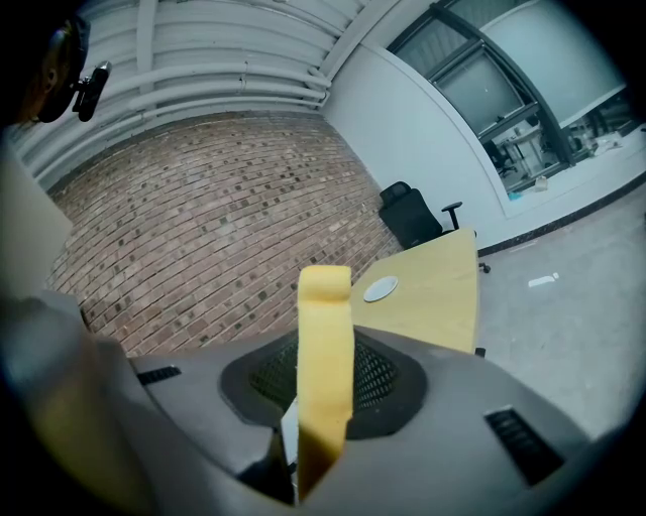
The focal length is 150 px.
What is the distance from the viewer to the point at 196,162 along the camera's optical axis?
745 millimetres

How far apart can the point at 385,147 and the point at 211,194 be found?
68.10 inches

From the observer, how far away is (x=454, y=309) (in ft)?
0.875

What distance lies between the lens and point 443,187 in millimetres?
1252

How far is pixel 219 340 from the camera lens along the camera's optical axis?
601 millimetres

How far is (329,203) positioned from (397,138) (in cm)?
108.9

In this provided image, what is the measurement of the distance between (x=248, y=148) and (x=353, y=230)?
3.562 ft

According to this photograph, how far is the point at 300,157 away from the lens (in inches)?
47.84

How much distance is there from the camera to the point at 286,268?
2.906 feet

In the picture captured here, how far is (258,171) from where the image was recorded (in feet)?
3.181

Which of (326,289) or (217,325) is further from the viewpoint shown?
(217,325)

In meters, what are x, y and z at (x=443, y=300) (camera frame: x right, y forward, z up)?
(0.293, 0.315, -0.116)

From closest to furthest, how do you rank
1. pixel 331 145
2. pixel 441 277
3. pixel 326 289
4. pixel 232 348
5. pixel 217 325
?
pixel 232 348, pixel 326 289, pixel 441 277, pixel 217 325, pixel 331 145

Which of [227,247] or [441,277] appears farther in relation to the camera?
[227,247]

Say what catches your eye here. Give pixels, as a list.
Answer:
- bread [323, 364]

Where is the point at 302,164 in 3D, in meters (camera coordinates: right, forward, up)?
(-0.201, 1.199, 0.773)

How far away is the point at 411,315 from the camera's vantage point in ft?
1.154

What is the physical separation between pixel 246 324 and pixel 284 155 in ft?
4.162
